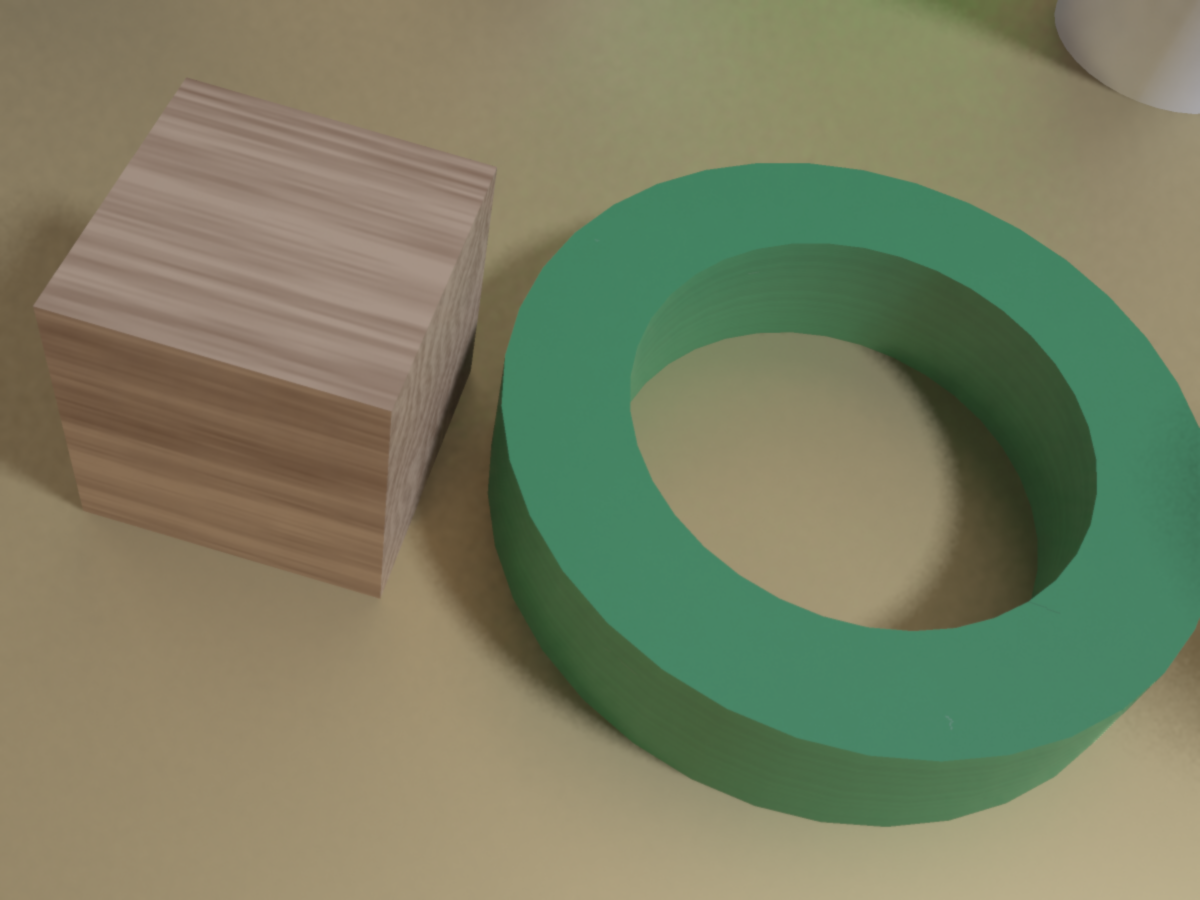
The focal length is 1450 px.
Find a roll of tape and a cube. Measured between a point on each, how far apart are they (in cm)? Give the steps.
Roll of tape: pixel (767, 659), depth ≈ 20.1 cm
Cube: pixel (269, 333), depth ≈ 19.0 cm
Difference in the image plane ≈ 8.0 cm
Depth difference = 20.1 − 19.0 = 1.1 cm
Total distance = √(difference in the image plane² + depth difference²) = √(8.0² + 1.1²) = 8.1 cm
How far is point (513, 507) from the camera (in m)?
0.217
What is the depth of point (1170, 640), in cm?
21.4
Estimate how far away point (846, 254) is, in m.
0.254
